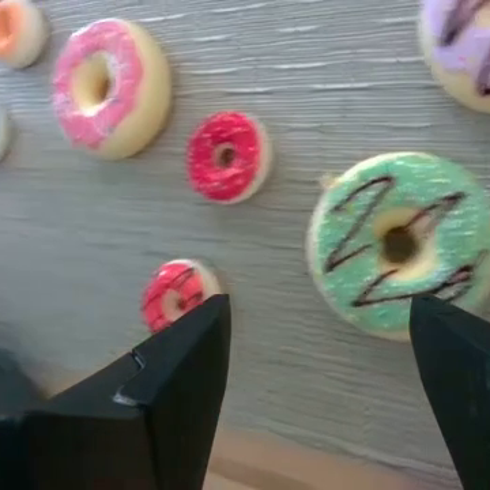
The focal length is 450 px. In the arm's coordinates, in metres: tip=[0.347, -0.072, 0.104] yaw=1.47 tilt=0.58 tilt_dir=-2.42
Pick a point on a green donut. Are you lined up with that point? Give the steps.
Green donut: pixel (403, 230)
Going straight down, the gripper lands at: (418, 289)
Error right in the picture ~ -0.004 m
Error up in the picture ~ 0.028 m
Picture right, in the arm's axes = (cos(yaw), sin(yaw)) = (cos(1.47), sin(1.47)) = (0.101, 0.995)
Picture up, in the arm's axes = (-sin(yaw), cos(yaw)) = (-0.995, 0.101)
Move = error right * picture right + error up * picture up = -0.004 * (0.101, 0.995) + 0.028 * (-0.995, 0.101) = (-0.028, -0.001) m
Goal = tip + move = (0.347, -0.072) + (-0.028, -0.001) = (0.319, -0.073) m
Distance to move = sqrt((-0.028)**2 + (-0.001)**2) = 0.028 m
Lined up (within 0.02 m)? 0.028 >= 0.02, so no
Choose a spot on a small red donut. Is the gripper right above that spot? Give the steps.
Small red donut: pixel (227, 147)
Going straight down, the gripper lands at: (418, 289)
Error right in the picture ~ -0.098 m
Error up in the picture ~ 0.076 m
Picture right, in the arm's axes = (cos(yaw), sin(yaw)) = (cos(1.47), sin(1.47)) = (0.101, 0.995)
Picture up, in the arm's axes = (-sin(yaw), cos(yaw)) = (-0.995, 0.101)
Move = error right * picture right + error up * picture up = -0.098 * (0.101, 0.995) + 0.076 * (-0.995, 0.101) = (-0.086, -0.090) m
Goal = tip + move = (0.347, -0.072) + (-0.086, -0.090) = (0.261, -0.162) m
Distance to move = sqrt((-0.086)**2 + (-0.090)**2) = 0.124 m
Lined up (within 0.02 m)? 0.124 >= 0.02, so no
